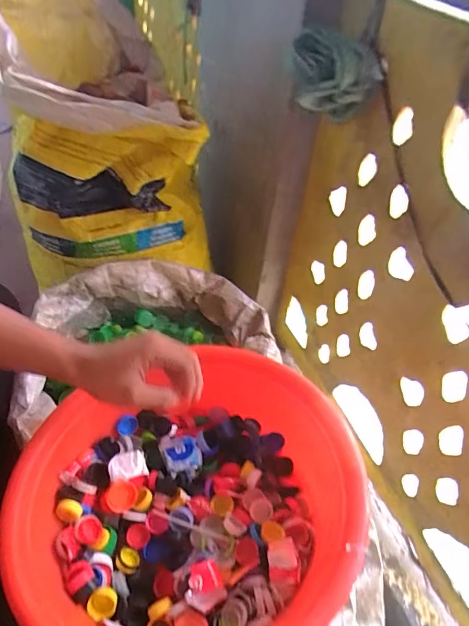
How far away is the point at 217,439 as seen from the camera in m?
0.571

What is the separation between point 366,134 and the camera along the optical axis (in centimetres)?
62.1

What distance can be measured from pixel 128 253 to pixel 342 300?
385mm

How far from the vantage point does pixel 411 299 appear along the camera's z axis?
569 millimetres

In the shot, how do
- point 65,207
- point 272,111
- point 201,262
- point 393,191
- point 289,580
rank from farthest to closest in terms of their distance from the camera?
point 201,262
point 272,111
point 65,207
point 393,191
point 289,580

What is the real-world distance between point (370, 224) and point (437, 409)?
0.278 metres

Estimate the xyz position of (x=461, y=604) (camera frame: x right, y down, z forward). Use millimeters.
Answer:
(336, 430, 533)

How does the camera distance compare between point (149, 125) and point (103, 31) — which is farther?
point (103, 31)

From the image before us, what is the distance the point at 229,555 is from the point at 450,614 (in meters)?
0.401

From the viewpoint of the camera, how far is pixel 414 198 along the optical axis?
545mm

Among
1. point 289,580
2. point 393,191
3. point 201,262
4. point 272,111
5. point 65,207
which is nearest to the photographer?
point 289,580

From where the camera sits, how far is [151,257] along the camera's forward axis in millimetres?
772

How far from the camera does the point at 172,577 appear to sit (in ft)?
1.492

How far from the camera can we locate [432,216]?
1.712ft

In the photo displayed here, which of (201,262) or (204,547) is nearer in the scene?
(204,547)

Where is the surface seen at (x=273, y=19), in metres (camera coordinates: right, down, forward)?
(0.063, -0.457, 0.775)

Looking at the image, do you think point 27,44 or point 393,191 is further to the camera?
point 27,44

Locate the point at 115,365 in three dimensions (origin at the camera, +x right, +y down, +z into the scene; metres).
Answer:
(-0.118, 0.056, 0.403)

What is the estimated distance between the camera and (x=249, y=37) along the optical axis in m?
0.905

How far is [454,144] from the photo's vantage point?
1.599 ft

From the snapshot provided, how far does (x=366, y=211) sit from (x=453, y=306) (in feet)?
0.701

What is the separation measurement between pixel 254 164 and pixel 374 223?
1.017ft

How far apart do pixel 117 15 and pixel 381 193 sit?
1.900ft
